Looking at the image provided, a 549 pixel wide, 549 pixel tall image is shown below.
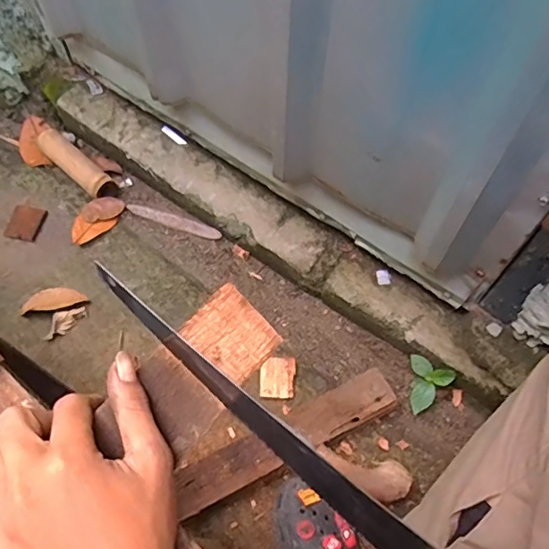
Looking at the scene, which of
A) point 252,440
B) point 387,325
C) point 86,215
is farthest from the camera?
point 86,215

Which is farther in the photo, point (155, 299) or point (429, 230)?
point (155, 299)

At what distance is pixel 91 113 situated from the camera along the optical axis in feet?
3.252

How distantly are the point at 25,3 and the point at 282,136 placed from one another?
2.027ft

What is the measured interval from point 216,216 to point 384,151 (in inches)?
14.27

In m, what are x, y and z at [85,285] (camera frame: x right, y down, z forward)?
(-0.318, 0.019, 0.882)

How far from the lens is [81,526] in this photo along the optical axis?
0.843 ft

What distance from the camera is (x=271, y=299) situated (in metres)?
0.892

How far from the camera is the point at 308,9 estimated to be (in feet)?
1.766

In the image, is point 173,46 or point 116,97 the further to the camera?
point 116,97

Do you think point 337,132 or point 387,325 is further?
point 387,325

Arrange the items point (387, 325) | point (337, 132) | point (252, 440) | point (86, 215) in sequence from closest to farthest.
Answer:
point (337, 132), point (252, 440), point (387, 325), point (86, 215)

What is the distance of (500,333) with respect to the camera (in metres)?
0.755

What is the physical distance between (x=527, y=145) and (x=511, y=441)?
304 mm

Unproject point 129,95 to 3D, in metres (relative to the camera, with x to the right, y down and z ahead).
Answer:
(-0.269, -0.332, 0.971)

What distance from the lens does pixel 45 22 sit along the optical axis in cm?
98.2

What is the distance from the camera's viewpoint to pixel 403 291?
818mm

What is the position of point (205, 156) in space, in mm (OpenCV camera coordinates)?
(-123, -209, 933)

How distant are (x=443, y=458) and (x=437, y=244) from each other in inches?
12.92

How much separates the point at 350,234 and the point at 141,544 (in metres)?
0.622

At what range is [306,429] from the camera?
2.376ft

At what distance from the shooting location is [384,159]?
2.111 feet

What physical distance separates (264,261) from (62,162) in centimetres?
43.4
